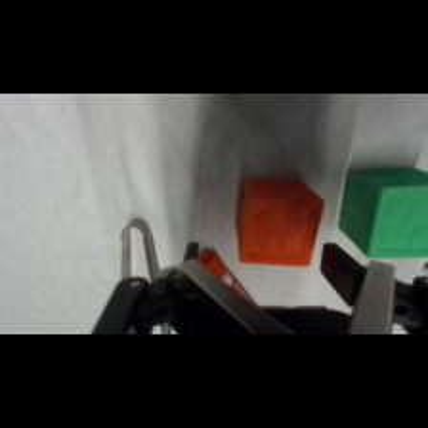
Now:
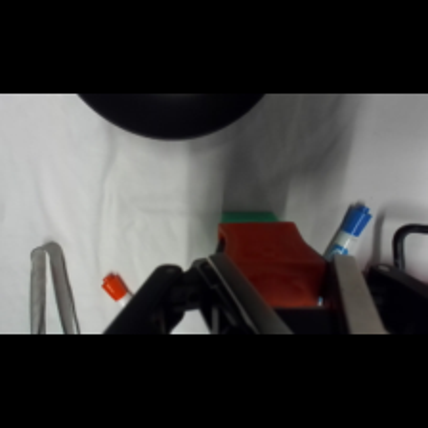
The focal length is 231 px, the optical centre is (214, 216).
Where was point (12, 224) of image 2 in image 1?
[91, 200]
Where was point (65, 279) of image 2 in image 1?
[155, 260]
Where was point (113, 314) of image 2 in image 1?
hidden
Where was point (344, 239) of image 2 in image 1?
out of view
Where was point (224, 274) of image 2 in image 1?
on the gripper
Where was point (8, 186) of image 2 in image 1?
[85, 154]
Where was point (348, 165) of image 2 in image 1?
out of view
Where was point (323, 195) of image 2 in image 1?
out of view
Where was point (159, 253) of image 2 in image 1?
hidden
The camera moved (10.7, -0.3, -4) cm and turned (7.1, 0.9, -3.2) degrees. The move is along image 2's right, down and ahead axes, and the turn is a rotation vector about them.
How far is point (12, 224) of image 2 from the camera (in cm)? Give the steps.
In image 1: (91, 200)
Lens distortion: small
Without the rotation = (91, 200) rotated by (-7.1, -0.9, 3.2) degrees = (87, 222)
Disparity in x = 87 - 12 = 75 px
Pixels from centre = 87 - 214 = -127 px
Depth = (focal length × move right - pixels from centre × move ahead) / disparity = (231 × 10.7 - (-127) × (-4)) / 75 = (2471.7 - 508) / 75 = 1963.7 / 75 = 26.2 cm
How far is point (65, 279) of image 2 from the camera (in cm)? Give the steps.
In image 1: (155, 260)
Lens distortion: small
Without the rotation = (155, 260) rotated by (-7.1, -0.9, 3.2) degrees = (146, 287)
Disparity in x = 146 - 65 = 81 px
Pixels from centre = 146 - 214 = -68 px
Depth = (focal length × move right - pixels from centre × move ahead) / disparity = (231 × 10.7 - (-68) × (-4)) / 81 = (2471.7 - 272) / 81 = 2199.7 / 81 = 27.2 cm
